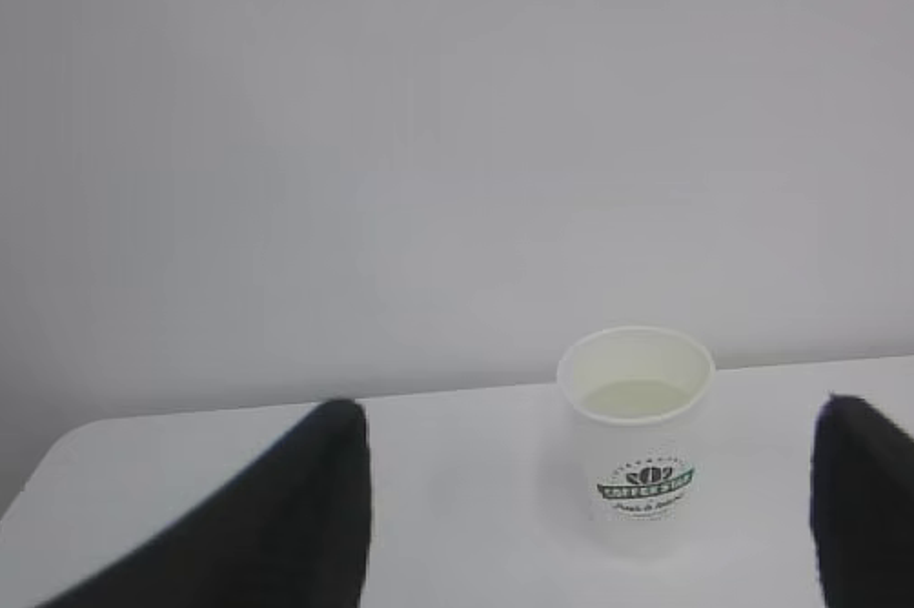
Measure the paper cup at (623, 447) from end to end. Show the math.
Actual size ≈ 12.7 cm
Opposite edges: (610, 544), (641, 326)
Apparent size = √((641 - 610)² + (544 - 326)²) = 220 px
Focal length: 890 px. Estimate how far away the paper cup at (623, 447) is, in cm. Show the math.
Distance = focal length × actual size / apparent size = 890 × 12.7 / 220 = 51.4 cm
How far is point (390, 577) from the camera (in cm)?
52.4
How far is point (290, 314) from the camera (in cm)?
66.4
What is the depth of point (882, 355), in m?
0.71
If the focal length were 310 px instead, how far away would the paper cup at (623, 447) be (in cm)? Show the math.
Distance = focal length × actual size / apparent size = 310 × 12.7 / 220 = 17.9 cm
